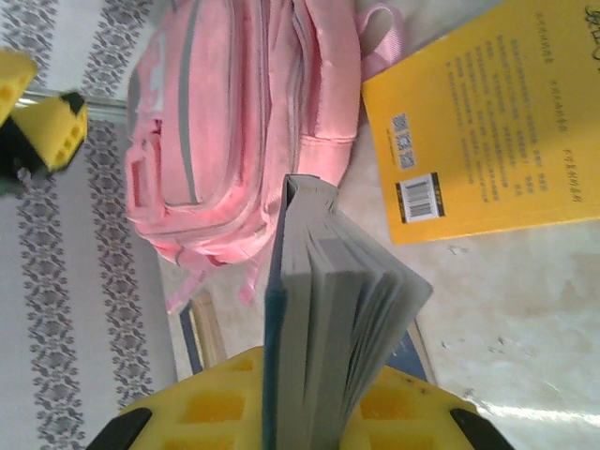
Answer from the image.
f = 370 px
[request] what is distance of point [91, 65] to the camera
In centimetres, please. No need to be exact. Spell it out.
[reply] Seventy-four centimetres.
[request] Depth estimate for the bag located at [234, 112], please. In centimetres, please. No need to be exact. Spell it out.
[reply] Thirty-three centimetres.
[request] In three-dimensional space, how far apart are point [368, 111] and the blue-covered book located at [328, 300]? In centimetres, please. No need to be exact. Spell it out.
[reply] Twenty-nine centimetres.
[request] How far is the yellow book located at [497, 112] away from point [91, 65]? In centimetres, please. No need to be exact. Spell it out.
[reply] Seventy-nine centimetres.
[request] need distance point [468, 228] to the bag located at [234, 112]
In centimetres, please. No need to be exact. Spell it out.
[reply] Twenty-two centimetres.
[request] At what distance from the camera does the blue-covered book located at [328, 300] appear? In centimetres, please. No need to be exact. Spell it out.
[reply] Five centimetres.
